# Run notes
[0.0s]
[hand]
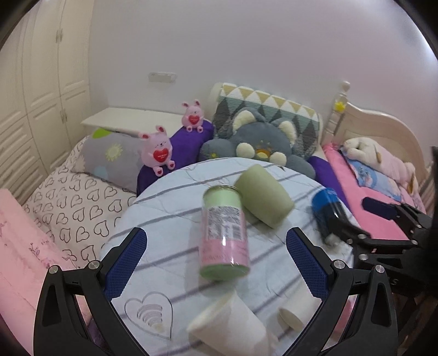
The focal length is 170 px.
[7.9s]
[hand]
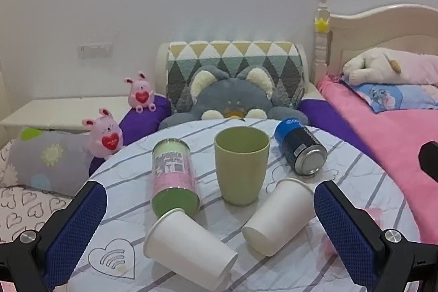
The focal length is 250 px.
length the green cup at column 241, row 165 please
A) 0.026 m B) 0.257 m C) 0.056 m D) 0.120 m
D

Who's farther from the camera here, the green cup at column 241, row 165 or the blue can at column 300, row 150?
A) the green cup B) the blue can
B

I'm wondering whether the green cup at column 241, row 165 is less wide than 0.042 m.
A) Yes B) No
B

